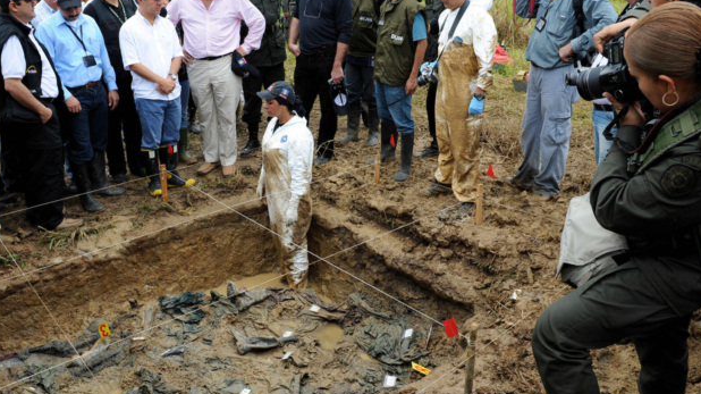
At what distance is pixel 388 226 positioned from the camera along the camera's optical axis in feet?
19.9

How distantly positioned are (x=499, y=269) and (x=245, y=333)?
2385mm

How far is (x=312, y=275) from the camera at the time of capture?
6.60 m

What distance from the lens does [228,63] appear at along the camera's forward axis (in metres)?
6.58

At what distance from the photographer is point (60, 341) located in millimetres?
5268

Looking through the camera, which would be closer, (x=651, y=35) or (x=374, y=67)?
(x=651, y=35)

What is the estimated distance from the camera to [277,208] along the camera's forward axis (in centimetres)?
592

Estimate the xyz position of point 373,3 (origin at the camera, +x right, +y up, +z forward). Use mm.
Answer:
(267, 2236, 6688)

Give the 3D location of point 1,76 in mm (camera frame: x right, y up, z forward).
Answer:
(-3140, 1082, 5100)

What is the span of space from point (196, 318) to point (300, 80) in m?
3.16

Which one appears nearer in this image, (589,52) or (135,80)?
(589,52)

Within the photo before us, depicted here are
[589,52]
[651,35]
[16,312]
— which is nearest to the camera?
[651,35]

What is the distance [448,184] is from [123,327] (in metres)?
3.55

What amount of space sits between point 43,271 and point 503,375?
4.13m

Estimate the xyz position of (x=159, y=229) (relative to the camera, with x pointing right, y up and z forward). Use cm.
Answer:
(-198, -34, 595)

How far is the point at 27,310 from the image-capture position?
5324 mm

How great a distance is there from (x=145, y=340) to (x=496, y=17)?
9.83 metres

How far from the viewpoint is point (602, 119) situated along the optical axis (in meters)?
4.74

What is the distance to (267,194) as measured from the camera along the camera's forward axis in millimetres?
5945

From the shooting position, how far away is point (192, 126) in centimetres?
859

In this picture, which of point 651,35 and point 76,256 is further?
point 76,256

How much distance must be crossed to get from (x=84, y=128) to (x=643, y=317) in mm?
5377

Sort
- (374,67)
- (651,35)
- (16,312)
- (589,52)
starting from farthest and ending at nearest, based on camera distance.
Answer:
(374,67)
(16,312)
(589,52)
(651,35)
